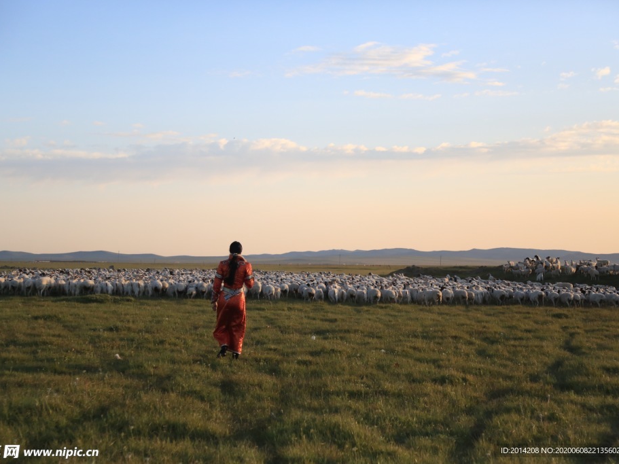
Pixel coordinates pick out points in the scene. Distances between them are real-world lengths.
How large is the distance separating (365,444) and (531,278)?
39334 millimetres

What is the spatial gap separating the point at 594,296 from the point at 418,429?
23700 mm

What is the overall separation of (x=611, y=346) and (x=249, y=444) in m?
12.1

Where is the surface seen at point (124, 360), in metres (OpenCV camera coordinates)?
(-3.77, 2.62, 11.87)

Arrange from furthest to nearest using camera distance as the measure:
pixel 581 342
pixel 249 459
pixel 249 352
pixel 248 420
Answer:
pixel 581 342, pixel 249 352, pixel 248 420, pixel 249 459

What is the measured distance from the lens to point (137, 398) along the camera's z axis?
28.7 ft

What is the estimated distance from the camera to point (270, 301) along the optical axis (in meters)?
26.8

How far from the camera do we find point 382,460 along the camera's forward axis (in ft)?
22.3

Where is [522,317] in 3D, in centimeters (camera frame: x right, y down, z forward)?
(825, 333, 2278)

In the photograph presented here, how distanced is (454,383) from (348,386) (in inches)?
87.5

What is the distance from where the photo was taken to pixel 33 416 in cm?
758

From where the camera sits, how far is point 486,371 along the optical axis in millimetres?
12064

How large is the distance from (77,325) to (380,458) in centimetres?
1262

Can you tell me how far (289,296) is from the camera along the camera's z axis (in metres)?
30.4

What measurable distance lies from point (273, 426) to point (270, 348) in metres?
5.86

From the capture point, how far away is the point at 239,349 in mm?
12242

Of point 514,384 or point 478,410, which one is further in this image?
point 514,384

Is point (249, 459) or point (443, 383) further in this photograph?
point (443, 383)

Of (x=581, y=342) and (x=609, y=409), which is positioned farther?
(x=581, y=342)

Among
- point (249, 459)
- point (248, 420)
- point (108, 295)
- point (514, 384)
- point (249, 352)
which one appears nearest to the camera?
point (249, 459)

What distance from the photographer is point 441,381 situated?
11145 mm

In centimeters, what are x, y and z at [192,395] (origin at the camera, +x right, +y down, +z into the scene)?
(-185, 260, 924)

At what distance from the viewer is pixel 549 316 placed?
23043 millimetres
